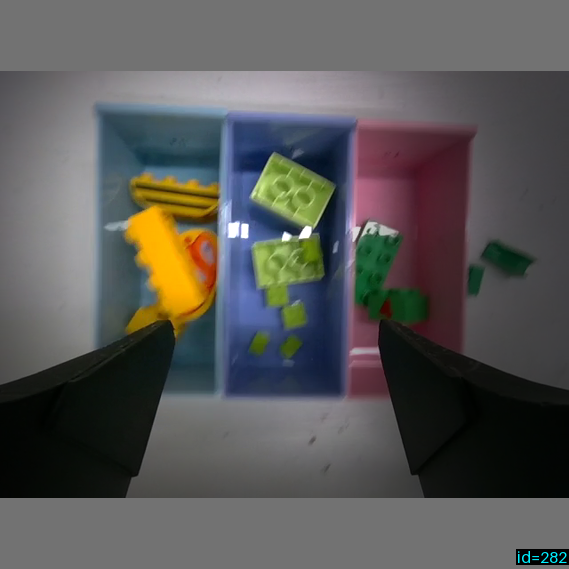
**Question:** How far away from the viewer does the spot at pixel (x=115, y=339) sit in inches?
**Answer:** Approx. 8.8 in

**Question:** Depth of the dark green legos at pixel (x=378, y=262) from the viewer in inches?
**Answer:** Approx. 10.5 in

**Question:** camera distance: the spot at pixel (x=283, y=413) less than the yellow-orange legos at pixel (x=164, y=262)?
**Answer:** No

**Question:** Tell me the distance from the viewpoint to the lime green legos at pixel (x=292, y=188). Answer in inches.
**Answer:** Approx. 9.1 in

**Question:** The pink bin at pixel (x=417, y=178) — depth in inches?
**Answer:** Approx. 10.8 in

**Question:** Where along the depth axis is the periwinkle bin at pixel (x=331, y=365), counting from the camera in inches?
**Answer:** Approx. 9.5 in

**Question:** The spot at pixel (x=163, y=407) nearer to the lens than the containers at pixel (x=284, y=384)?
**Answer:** No

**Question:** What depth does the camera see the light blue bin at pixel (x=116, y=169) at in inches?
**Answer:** Approx. 8.5 in

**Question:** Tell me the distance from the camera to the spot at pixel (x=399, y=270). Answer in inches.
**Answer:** Approx. 11.0 in

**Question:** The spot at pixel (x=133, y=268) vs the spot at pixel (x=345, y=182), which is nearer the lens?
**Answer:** The spot at pixel (x=345, y=182)

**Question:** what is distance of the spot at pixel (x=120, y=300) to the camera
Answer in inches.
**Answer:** Approx. 9.0 in

